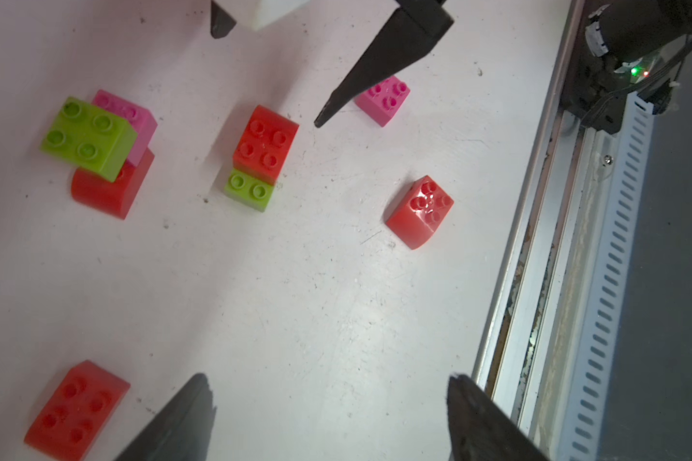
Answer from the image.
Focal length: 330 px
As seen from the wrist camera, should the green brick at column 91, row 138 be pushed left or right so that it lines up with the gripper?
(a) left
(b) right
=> (b)
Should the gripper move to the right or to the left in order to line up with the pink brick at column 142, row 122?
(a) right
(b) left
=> (b)
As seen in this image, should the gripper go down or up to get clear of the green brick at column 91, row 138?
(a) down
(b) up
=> (a)
